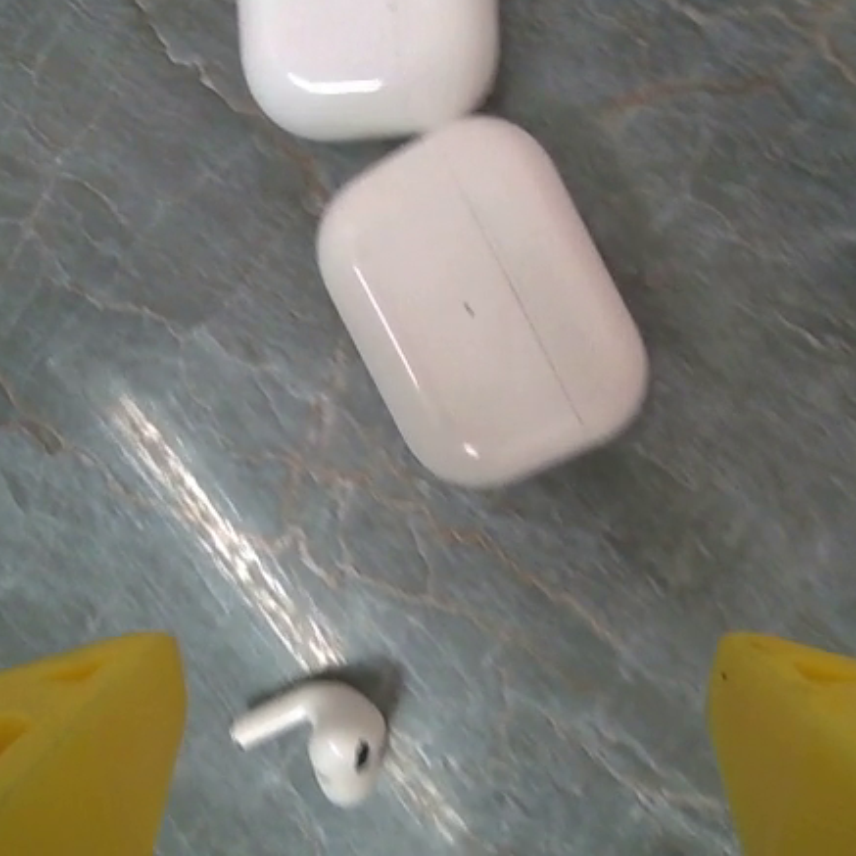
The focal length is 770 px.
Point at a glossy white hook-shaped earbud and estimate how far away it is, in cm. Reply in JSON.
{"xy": [316, 729], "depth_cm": 15.0}
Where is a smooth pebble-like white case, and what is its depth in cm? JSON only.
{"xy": [480, 298], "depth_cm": 12.4}
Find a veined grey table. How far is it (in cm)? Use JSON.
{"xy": [6, 308], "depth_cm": 16.1}
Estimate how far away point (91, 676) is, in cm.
7.6
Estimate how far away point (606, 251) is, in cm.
14.0
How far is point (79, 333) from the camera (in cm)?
15.9
